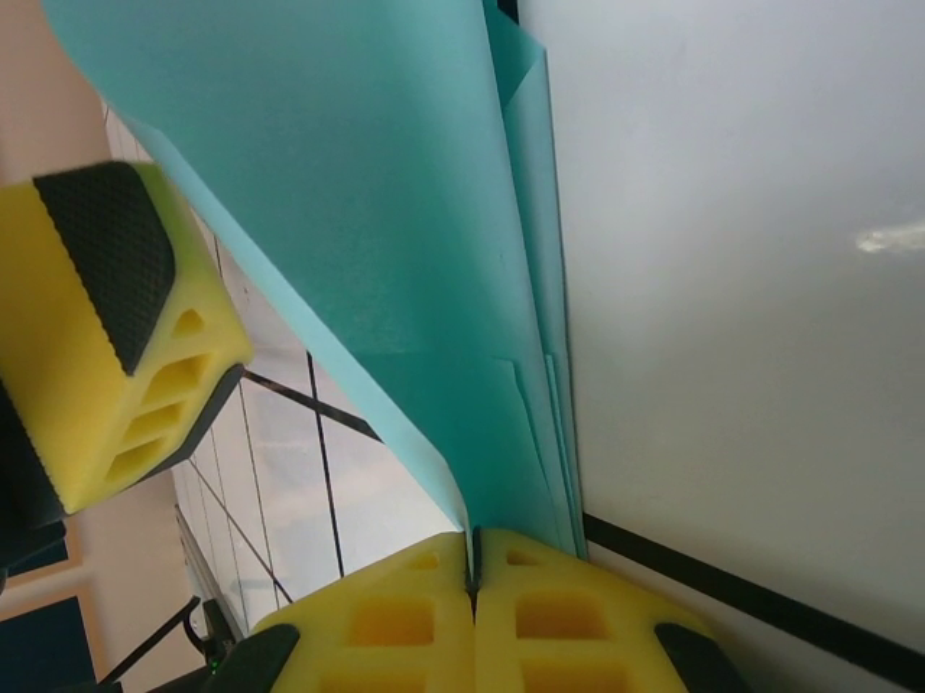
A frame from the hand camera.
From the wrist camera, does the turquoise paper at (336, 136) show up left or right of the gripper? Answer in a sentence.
The turquoise paper at (336, 136) is positioned to the gripper's left.

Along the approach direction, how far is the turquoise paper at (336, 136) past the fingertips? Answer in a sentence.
Projected onto the approach axis, the distance from the fingertips to the turquoise paper at (336, 136) comes to 10 millimetres.

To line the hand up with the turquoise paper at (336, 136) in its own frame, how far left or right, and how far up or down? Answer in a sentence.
In the gripper's own frame, pointing the fingers straight at the turquoise paper at (336, 136) calls for a shift of 18 millimetres to the left and 65 millimetres up.

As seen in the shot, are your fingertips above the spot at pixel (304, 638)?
Yes.

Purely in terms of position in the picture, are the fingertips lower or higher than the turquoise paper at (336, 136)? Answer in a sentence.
The fingertips are lower in the picture.

